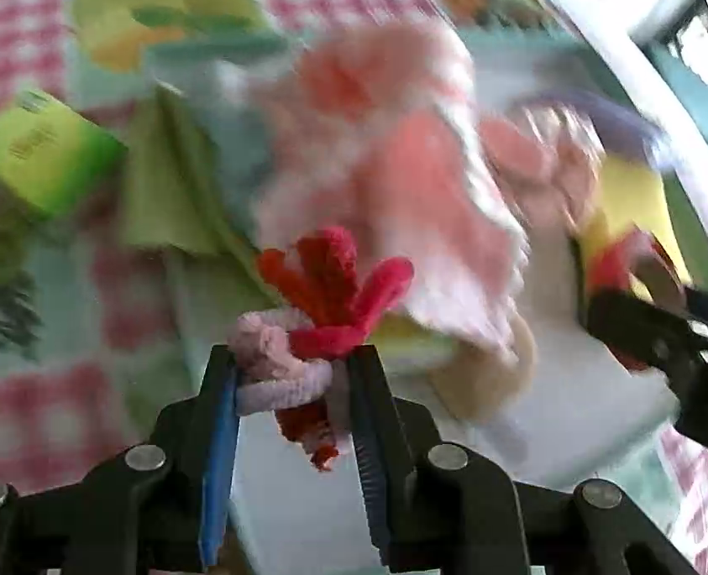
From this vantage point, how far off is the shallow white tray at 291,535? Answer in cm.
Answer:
17.3 cm.
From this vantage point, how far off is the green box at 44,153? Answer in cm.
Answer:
17.2 cm.
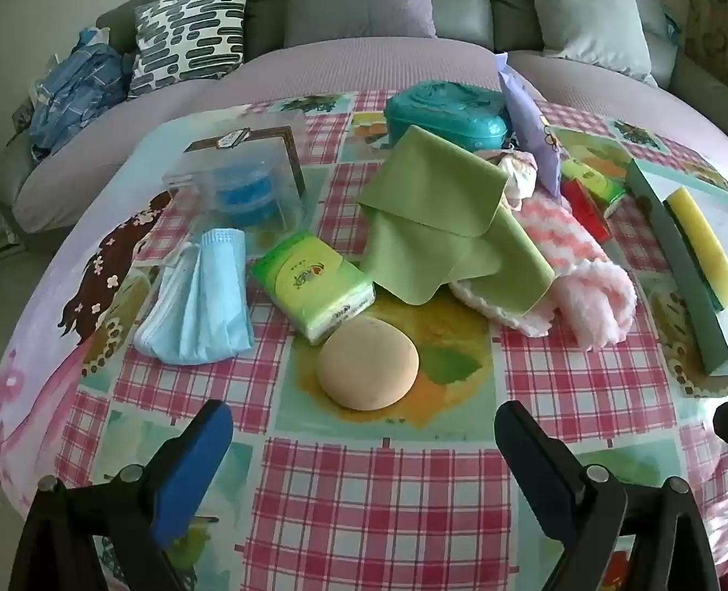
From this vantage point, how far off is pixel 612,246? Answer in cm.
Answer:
21.4 cm.
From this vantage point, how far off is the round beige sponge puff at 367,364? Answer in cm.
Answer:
16.0 cm.
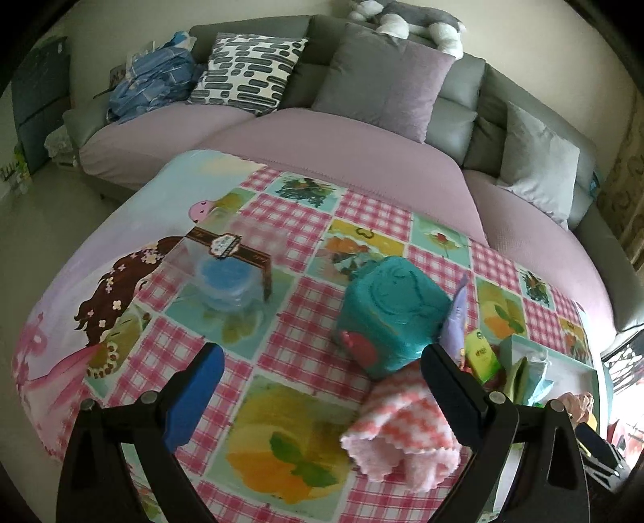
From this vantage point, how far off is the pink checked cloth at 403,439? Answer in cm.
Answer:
16.6 cm.
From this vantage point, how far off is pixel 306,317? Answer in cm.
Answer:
26.1 cm.
